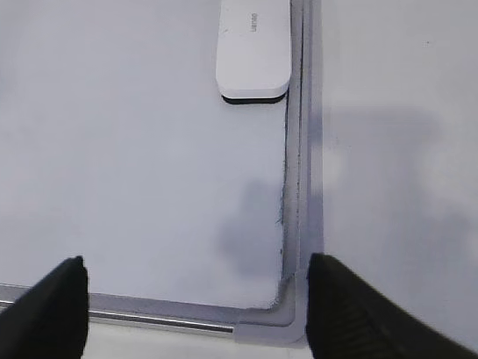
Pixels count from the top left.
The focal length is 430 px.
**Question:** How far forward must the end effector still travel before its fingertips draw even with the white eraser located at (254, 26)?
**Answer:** Approx. 29.7 cm.

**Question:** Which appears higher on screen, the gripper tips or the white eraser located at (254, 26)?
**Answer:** In the photo, the white eraser located at (254, 26) appears higher than the gripper tips.

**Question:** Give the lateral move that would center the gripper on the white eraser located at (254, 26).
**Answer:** 5.7 cm to the right, roughly.

